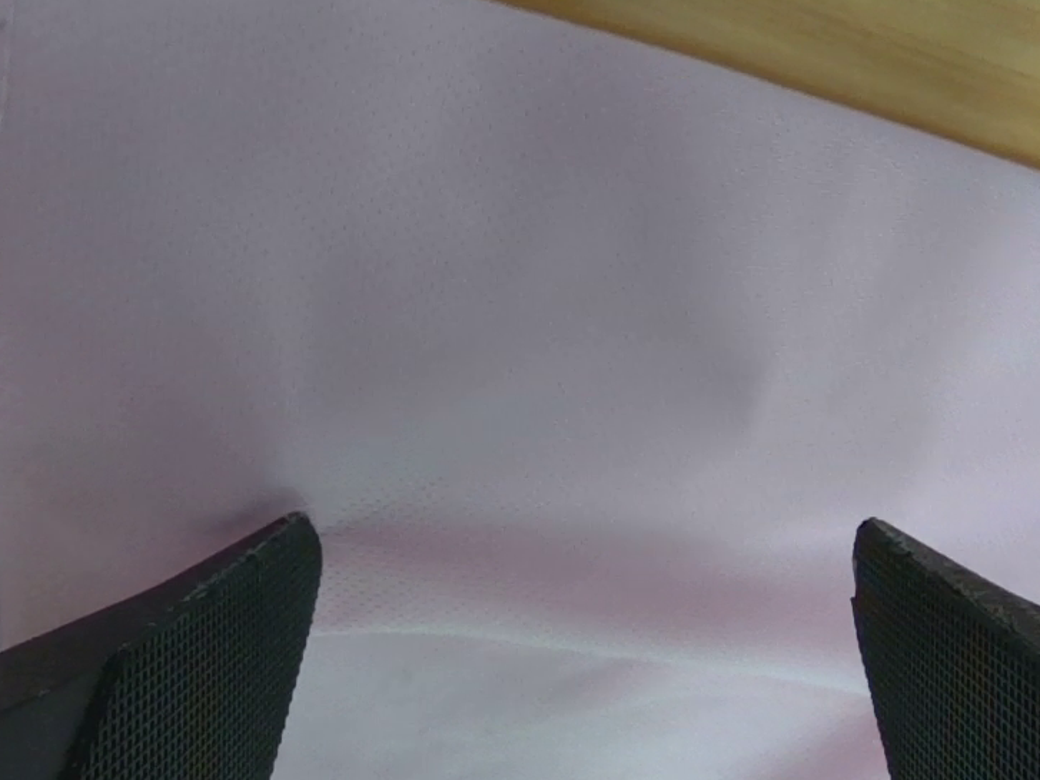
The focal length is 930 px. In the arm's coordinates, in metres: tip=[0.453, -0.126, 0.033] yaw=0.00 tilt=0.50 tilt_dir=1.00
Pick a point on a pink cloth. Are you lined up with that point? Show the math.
Pink cloth: pixel (292, 234)
Going straight down, the gripper lands at: (561, 492)
Error right in the picture ~ -0.039 m
Error up in the picture ~ 0.048 m
Picture right, in the arm's axes = (cos(yaw), sin(yaw)) = (cos(0.00), sin(0.00)) = (1.000, 0.000)
Picture up, in the arm's axes = (-sin(yaw), cos(yaw)) = (0.000, 1.000)
Move = error right * picture right + error up * picture up = -0.039 * (1.000, 0.000) + 0.048 * (0.000, 1.000) = (-0.039, 0.048) m
Target = tip + move = (0.453, -0.126) + (-0.039, 0.048) = (0.414, -0.078) m
Length of the move = sqrt((-0.039)**2 + 0.048**2) = 0.062 m
Lined up (within 0.02 m)? 0.062 >= 0.02, so no
